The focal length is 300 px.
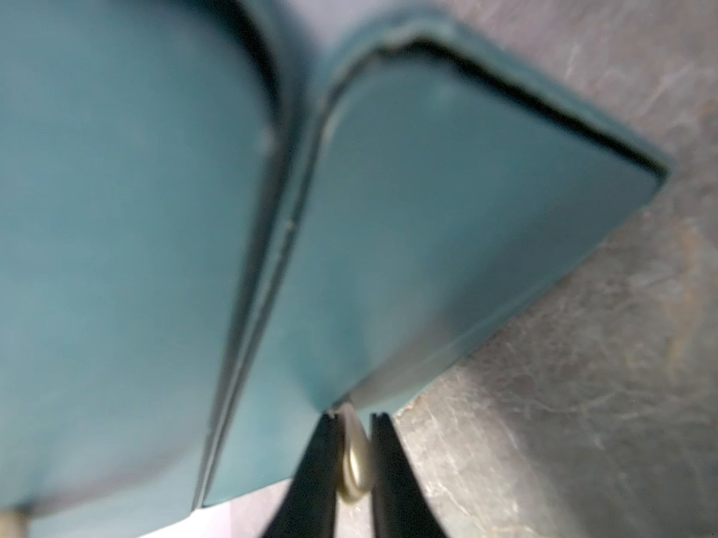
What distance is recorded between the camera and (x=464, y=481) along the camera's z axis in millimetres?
105

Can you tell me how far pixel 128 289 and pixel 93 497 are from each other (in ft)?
0.25

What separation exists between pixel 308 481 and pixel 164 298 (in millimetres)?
52

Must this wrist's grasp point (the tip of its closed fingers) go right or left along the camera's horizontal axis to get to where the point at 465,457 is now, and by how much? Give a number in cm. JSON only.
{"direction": "right", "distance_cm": 3.8}

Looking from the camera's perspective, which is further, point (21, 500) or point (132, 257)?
point (21, 500)

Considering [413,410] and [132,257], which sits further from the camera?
[413,410]

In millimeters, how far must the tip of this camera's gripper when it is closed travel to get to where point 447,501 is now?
47

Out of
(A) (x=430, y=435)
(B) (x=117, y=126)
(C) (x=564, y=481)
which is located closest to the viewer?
(B) (x=117, y=126)

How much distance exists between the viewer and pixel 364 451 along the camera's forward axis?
0.08 metres

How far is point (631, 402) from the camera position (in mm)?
67

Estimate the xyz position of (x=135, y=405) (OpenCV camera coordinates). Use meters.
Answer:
(-0.042, 0.024, 0.056)

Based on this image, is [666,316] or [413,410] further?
[413,410]

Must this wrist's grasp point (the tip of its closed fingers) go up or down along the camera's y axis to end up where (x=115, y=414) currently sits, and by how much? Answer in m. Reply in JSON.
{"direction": "up", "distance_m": 0.023}

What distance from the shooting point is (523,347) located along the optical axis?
87 millimetres

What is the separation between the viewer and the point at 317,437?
3.29 inches

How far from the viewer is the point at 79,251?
34 millimetres

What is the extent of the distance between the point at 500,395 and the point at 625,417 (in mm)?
30

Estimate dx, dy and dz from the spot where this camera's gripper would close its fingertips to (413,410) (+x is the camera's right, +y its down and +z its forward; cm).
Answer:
(2.4, 0.6, 2.9)

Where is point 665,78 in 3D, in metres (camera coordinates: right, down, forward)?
(0.061, -0.036, 0.061)

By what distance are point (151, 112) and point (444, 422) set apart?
11.8 centimetres

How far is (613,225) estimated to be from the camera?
0.220 feet

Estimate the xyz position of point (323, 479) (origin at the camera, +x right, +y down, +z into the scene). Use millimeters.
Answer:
(-8, 46, 72)

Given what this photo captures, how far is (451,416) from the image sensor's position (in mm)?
109

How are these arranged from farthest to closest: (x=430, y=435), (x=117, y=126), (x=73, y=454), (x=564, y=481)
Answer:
(x=430, y=435), (x=564, y=481), (x=73, y=454), (x=117, y=126)

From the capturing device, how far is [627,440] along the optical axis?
0.07 m

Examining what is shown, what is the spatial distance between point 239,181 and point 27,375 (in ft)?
0.13
